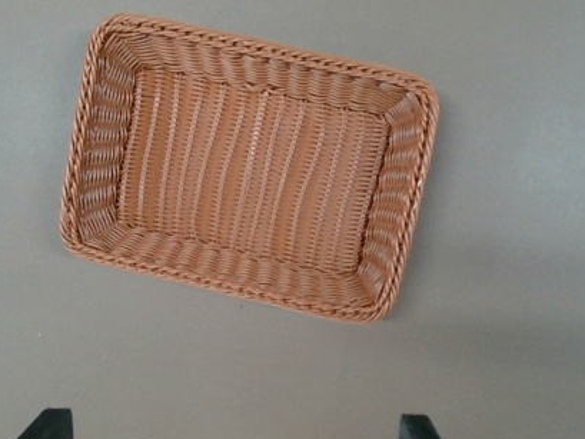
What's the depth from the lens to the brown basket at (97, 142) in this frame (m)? 0.563
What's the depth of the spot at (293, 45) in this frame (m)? 0.588
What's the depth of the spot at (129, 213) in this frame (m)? 0.603
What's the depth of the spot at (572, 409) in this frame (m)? 0.605
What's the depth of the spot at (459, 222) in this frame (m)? 0.596
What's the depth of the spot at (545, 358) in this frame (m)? 0.602
